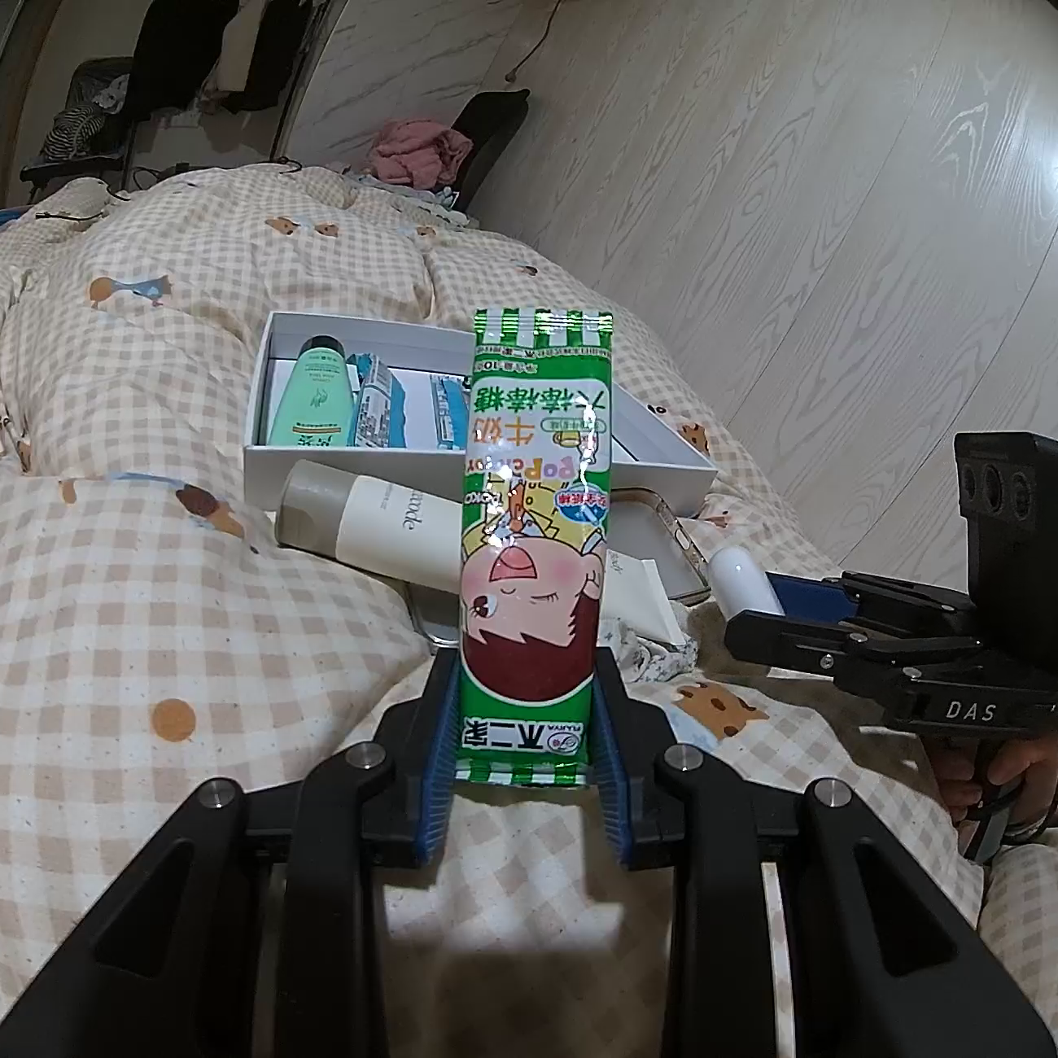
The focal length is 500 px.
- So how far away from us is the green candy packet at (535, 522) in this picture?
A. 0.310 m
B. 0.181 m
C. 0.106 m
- C
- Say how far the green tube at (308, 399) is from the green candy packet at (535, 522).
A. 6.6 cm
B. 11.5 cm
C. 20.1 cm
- C
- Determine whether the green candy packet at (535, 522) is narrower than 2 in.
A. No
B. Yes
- B
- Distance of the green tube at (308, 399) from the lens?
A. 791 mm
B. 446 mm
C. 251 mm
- C
